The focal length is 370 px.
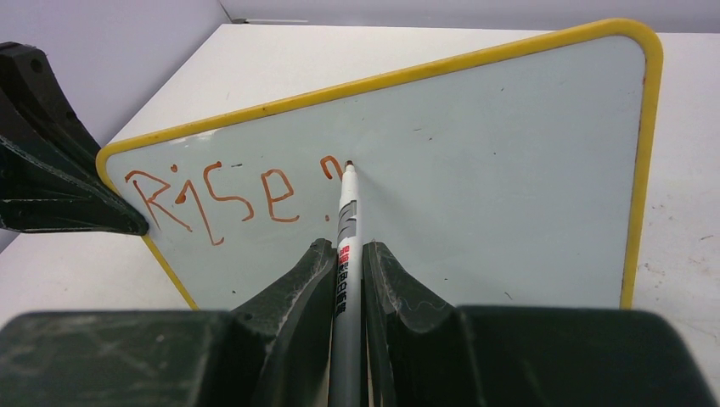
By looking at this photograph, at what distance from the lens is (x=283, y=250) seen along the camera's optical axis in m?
0.241

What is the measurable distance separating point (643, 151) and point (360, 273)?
14.5cm

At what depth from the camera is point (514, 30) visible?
503 mm

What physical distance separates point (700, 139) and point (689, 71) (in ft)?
0.303

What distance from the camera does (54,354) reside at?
30 millimetres

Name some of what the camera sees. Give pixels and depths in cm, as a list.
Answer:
- short new stroke [325, 170]: 20.3 cm
- grey marker [346, 246]: 13.6 cm

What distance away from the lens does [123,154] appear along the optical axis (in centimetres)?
21.7

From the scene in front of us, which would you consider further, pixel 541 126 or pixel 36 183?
pixel 36 183

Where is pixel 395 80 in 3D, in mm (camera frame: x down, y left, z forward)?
(-57, -18, 171)

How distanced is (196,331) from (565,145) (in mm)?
184

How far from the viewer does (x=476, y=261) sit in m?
0.217

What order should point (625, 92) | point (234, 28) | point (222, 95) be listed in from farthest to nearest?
1. point (234, 28)
2. point (222, 95)
3. point (625, 92)

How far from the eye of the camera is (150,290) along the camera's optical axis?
0.430 m

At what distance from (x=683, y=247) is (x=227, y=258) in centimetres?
34.1

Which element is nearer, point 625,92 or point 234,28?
point 625,92

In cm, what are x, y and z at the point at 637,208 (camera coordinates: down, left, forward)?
(0.3, -13.9, 18.1)

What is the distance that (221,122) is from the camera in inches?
7.86

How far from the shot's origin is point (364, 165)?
19.7 cm
